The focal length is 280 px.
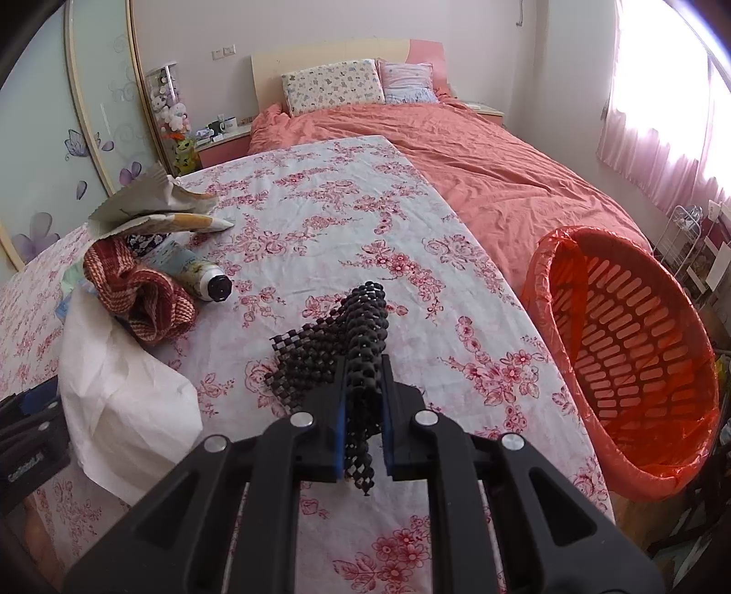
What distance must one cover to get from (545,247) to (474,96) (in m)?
2.72

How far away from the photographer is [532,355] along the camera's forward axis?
135 mm

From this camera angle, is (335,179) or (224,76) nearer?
(335,179)

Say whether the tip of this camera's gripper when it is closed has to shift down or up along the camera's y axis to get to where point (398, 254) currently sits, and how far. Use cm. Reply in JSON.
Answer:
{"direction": "up", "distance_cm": 6.7}

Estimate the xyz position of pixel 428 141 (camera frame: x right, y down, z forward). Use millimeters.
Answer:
(291, -699, 1093)

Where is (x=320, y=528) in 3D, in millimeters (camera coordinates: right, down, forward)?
(-18, 96, 87)

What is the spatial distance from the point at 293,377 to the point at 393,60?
232.9 centimetres

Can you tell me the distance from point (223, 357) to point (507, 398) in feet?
0.51

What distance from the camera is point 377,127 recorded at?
1260 mm

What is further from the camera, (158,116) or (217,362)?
(158,116)

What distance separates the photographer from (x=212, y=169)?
34.0cm

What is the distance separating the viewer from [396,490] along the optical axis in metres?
0.10

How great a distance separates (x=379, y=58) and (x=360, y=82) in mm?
316

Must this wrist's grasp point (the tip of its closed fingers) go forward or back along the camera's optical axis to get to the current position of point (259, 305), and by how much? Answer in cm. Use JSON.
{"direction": "forward", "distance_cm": 3.7}

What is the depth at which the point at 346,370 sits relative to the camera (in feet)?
0.35

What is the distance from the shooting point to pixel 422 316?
156 millimetres

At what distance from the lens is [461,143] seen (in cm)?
108.3

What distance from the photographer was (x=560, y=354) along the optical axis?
0.458ft

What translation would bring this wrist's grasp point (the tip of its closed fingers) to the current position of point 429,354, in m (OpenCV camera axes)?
(0.033, -0.007, 0.011)

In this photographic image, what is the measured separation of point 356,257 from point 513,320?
111 millimetres

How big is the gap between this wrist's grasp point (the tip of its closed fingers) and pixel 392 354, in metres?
0.02

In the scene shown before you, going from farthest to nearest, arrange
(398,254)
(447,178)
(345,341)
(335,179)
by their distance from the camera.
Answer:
(447,178), (335,179), (398,254), (345,341)

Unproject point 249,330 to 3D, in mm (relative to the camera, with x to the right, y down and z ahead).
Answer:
(-67, 18, 154)

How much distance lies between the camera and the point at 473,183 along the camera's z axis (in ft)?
2.61

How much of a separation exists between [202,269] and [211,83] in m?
2.24

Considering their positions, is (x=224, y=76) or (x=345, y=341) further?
(x=224, y=76)

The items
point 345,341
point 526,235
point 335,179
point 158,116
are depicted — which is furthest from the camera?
point 158,116
